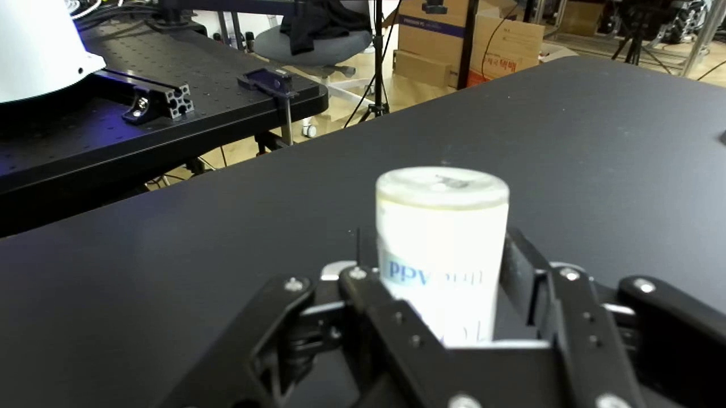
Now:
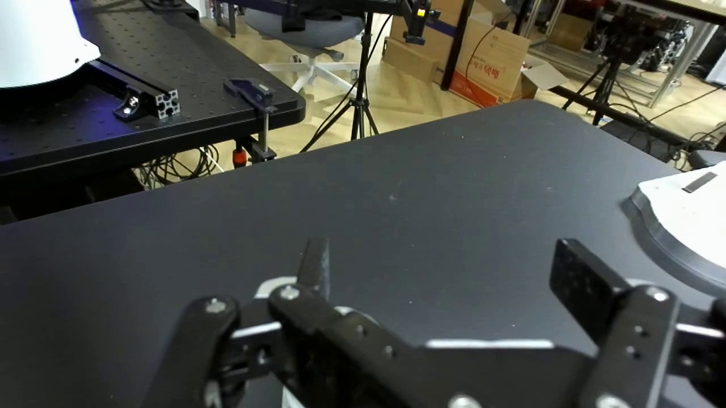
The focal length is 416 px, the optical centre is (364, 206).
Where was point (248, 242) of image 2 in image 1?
[284, 226]
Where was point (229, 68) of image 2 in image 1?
[242, 68]
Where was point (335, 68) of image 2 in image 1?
[348, 85]
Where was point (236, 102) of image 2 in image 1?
[253, 94]
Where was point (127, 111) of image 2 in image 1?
[137, 114]
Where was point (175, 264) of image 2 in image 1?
[201, 258]
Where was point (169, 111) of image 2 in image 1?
[182, 109]
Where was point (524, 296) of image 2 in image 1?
[639, 248]
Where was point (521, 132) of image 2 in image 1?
[573, 85]
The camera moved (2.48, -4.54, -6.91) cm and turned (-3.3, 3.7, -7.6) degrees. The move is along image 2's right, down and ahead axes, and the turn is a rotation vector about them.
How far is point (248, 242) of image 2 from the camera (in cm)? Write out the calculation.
Same point in image 1: (284, 226)
Lens distortion: small
With the camera's turn undone = (284, 226) rotated by (3.3, -3.7, 7.6) degrees = (255, 189)
Parallax in y = 189 - 242 = -53 px
Pixels from centre = 189 - 206 = -17 px
Depth = (focal length * move down - pixels from centre * move ahead) / parallax = (416 * (-4.54) - (-17) * (-6.91)) / (-53) = (-1888.64 - 117.47) / (-53) = -2006.11 / (-53) = 37.9 cm
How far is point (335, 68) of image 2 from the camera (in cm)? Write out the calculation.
Same point in image 1: (348, 85)
Lens distortion: small
With the camera's turn undone = (348, 85) rotated by (3.3, -3.7, 7.6) degrees = (339, 55)
Parallax in y = 55 - 68 = -13 px
Pixels from centre = 55 - 206 = -151 px
Depth = (focal length * move down - pixels from centre * move ahead) / parallax = (416 * (-4.54) - (-151) * (-6.91)) / (-13) = (-1888.64 - 1043.41) / (-13) = -2932.05 / (-13) = 225.5 cm
